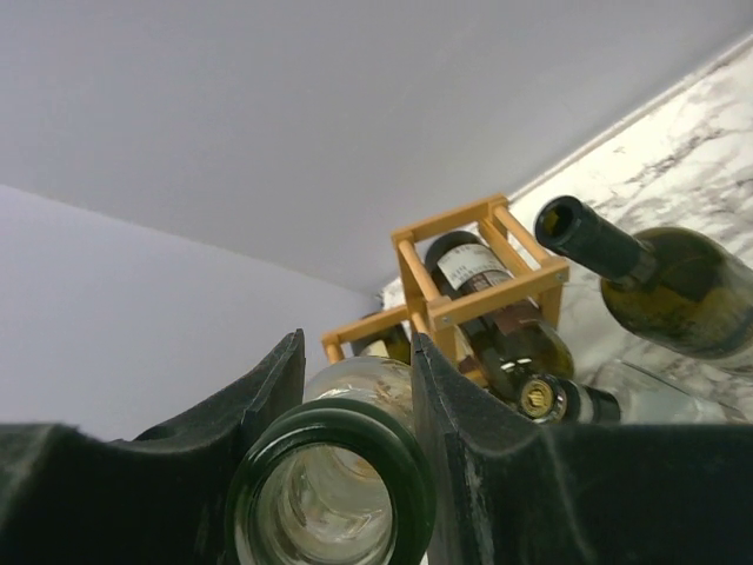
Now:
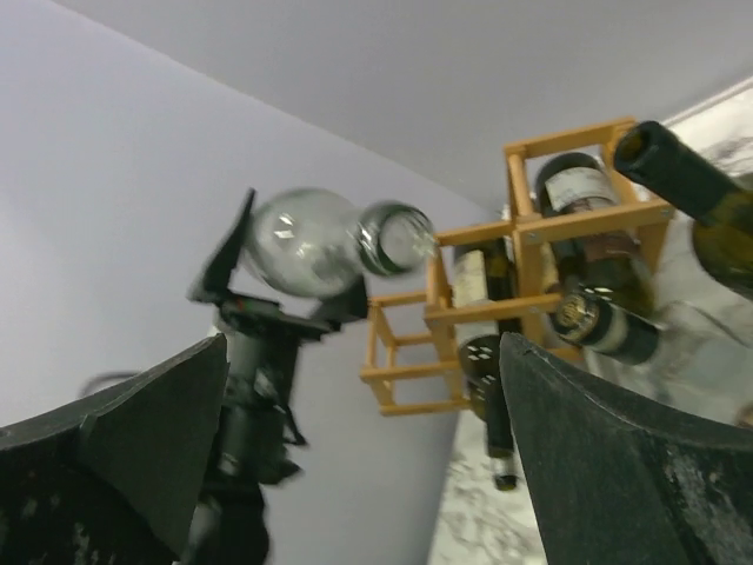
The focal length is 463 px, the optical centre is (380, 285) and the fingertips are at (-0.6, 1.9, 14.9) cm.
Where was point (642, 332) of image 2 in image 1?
[603, 402]
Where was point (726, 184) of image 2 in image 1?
[635, 245]
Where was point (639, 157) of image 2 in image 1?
[566, 232]
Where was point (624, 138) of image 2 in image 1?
[538, 214]
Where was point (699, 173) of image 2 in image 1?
[614, 239]
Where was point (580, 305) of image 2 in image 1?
[547, 391]
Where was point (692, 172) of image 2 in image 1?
[609, 239]
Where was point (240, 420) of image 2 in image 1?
out of view
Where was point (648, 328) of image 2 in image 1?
[607, 397]
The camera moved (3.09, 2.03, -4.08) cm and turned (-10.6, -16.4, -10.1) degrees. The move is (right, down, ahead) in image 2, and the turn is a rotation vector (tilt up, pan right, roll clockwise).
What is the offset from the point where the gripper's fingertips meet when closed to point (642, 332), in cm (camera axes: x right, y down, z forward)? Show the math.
Match in image 1: (603, 402)
Lens distortion: small
Corrected for the turn = (603, 402) rotated by (10.6, 16.4, 10.1) degrees = (761, 383)
Disparity in x = 761 - 642 = 119 px
Pixels from centre = 761 - 380 = 381 px
Depth = (focal length * move right - pixels from centre * move ahead) / disparity = (463 * 3.09 - 381 * (-4.08)) / 119 = (1430.67 - (-1554.48)) / 119 = 2985.15 / 119 = 25.1 cm
Right of the camera ≈ 14.4 cm
Down from the camera ≈ 2.5 cm
Offset = (right, down, depth) - fingertips = (14.4, 2.5, 25.1) - (-0.6, 1.9, 14.9) = (15.0, 0.6, 10.2) cm
Between the fingers? no
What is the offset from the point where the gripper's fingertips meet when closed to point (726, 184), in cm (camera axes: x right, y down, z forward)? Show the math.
Match in image 1: (635, 245)
Lens distortion: small
Corrected for the turn = (635, 245) rotated by (10.6, 16.4, 10.1) degrees = (872, 208)
Disparity in x = 872 - 726 = 146 px
Pixels from centre = 872 - 380 = 492 px
Depth = (focal length * move right - pixels from centre * move ahead) / disparity = (463 * 3.09 - 492 * (-4.08)) / 146 = (1430.67 - (-2007.36)) / 146 = 3438.03 / 146 = 23.5 cm
Right of the camera ≈ 17.8 cm
Down from the camera ≈ -5.3 cm
Offset = (right, down, depth) - fingertips = (17.8, -5.3, 23.5) - (-0.6, 1.9, 14.9) = (18.4, -7.2, 8.6) cm
Between the fingers? no
